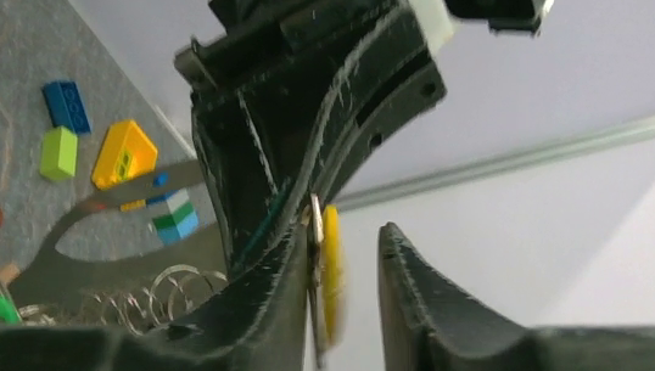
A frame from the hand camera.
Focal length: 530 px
<question>Depth reading at the surface at [164, 139]?
1: 826 millimetres
2: 441 millimetres</question>
<answer>1</answer>
<question>How far into the scene is the surface at [32, 28], counting from the camera?
1: 367 millimetres
2: 602 millimetres</question>
<answer>2</answer>
<question>How much distance lies between the surface at [290, 117] and the surface at [536, 161], point to point?
1: 460 millimetres
2: 1749 millimetres
3: 897 millimetres</question>
<answer>3</answer>
